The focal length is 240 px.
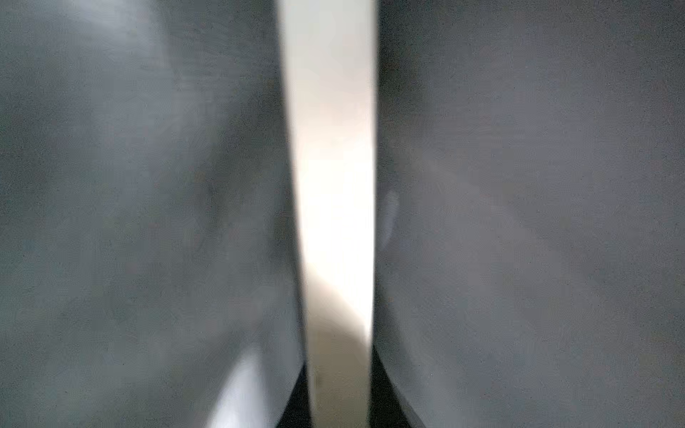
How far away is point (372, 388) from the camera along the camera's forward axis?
0.068 metres

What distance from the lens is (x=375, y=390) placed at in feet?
0.220

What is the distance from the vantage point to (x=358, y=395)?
5.6cm

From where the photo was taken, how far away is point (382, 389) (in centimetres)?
6.8

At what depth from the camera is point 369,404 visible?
2.27 inches
